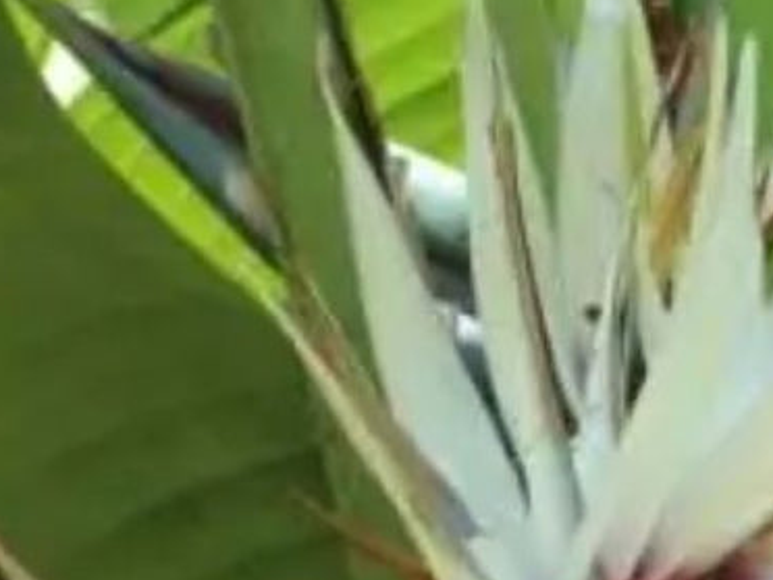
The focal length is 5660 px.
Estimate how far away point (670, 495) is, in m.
1.542
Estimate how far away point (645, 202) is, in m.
1.604
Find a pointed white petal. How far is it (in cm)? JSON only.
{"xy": [688, 358], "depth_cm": 153.0}
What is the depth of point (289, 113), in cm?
172.4
